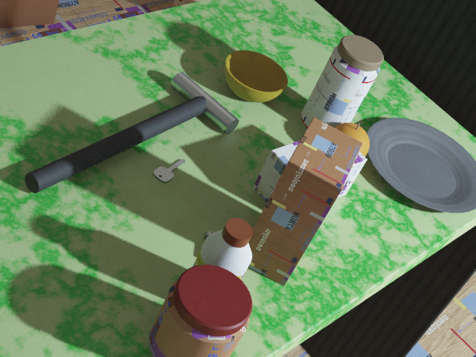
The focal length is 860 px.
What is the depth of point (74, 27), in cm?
250.6
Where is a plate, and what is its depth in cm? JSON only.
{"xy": [424, 164], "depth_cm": 129.1}
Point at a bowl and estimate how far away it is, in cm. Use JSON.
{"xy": [254, 76], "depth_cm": 129.5}
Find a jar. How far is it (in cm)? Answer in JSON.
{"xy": [201, 314], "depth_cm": 82.6}
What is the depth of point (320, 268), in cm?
106.6
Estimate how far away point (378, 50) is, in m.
1.195
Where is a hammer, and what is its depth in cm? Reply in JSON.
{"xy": [136, 134], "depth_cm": 109.0}
